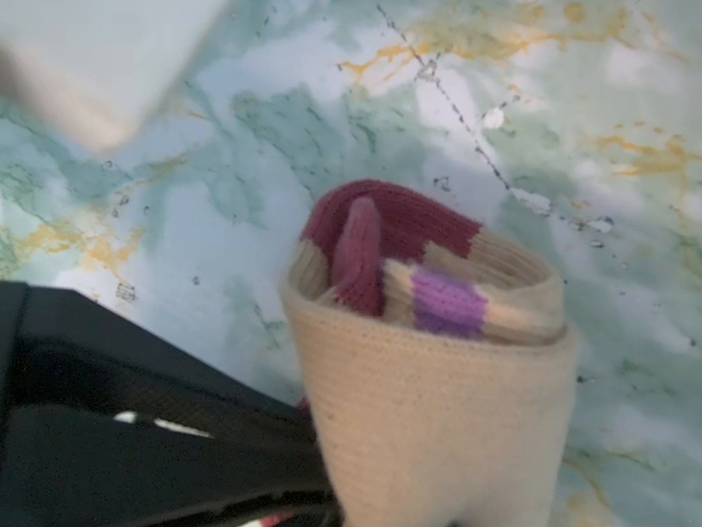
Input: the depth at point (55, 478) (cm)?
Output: The camera is 7.2 cm from point (55, 478).
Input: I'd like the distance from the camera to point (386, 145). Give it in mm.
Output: It's about 134 mm away.
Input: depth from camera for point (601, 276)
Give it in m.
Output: I'd say 0.110 m.
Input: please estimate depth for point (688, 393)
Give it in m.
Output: That's 0.102 m.
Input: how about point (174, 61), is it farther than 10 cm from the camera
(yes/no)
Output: No
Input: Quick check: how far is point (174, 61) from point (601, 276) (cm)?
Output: About 10.1 cm, straight-line.
